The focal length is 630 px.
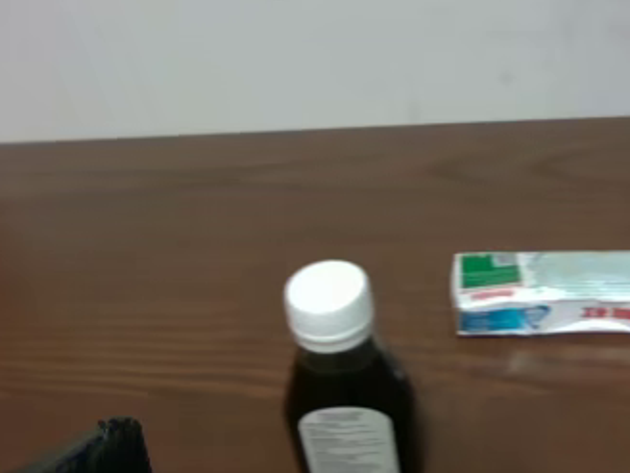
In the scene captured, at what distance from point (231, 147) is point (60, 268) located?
19.9 cm

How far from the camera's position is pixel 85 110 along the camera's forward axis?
0.67m

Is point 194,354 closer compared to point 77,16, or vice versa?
point 194,354

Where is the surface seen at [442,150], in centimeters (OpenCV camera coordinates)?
(11.4, -7.6, 54.1)

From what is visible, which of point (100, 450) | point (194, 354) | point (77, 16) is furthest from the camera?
point (77, 16)

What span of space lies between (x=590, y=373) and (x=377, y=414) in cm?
13.6

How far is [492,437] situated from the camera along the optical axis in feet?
0.94

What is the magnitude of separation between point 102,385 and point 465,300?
0.670 feet

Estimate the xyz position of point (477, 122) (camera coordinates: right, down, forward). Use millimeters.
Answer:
(156, -110, 580)

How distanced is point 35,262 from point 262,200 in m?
0.17

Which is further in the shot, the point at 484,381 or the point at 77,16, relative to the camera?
the point at 77,16

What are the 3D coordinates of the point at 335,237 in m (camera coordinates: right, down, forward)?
(0.016, 0.001, 0.453)

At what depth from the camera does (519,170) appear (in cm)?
49.3

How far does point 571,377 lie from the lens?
30.5 centimetres

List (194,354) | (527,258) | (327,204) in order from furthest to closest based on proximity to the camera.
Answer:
(327,204)
(194,354)
(527,258)

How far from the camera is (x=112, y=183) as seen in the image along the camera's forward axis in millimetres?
588

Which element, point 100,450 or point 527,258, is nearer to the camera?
point 100,450

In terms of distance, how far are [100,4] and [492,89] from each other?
1.192 ft

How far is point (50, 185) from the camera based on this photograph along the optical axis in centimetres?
60.3

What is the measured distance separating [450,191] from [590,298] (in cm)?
18.7

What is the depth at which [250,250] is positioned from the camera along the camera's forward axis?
45.7 centimetres

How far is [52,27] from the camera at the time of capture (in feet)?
2.05

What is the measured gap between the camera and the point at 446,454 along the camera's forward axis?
0.932 feet
